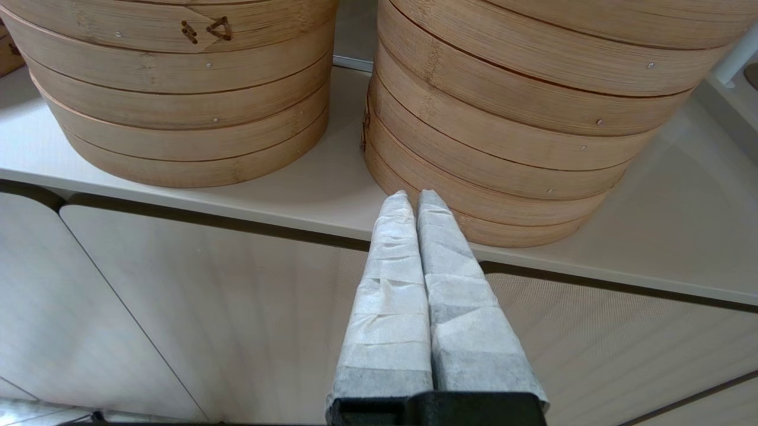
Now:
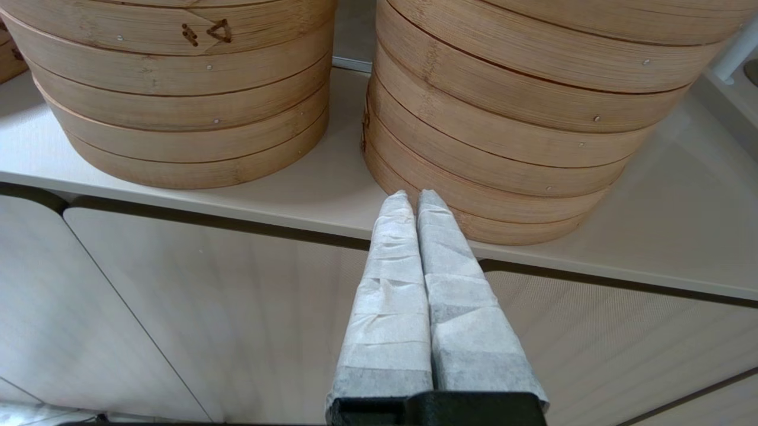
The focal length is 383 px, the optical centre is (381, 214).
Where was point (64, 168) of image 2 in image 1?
[61, 165]
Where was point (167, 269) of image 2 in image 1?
[164, 268]
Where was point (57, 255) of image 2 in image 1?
[53, 252]
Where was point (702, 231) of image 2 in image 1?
[702, 235]
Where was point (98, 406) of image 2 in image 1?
[94, 403]
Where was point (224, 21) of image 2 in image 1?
[224, 19]
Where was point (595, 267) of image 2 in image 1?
[595, 270]
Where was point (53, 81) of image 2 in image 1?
[49, 77]
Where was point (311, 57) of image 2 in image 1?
[312, 56]
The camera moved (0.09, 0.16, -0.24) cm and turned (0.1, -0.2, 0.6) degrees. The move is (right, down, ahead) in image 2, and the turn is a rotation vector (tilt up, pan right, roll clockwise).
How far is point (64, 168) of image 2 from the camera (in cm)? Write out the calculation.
Same point in image 1: (61, 165)
Lens distortion: small
With the camera's turn undone = (61, 165) rotated by (-0.1, 0.2, -0.6) degrees = (63, 169)
Disparity in x = 63 - 64 = -1 px, too small to triangulate
Estimated depth ~ 37.8 cm
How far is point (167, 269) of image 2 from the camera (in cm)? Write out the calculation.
Same point in image 1: (164, 268)
Lens distortion: small
With the camera's turn undone = (164, 268) rotated by (-0.1, 0.2, -0.6) degrees = (166, 271)
Disparity in y = 271 - 269 = 2 px, too small to triangulate
Estimated depth ~ 45.8 cm
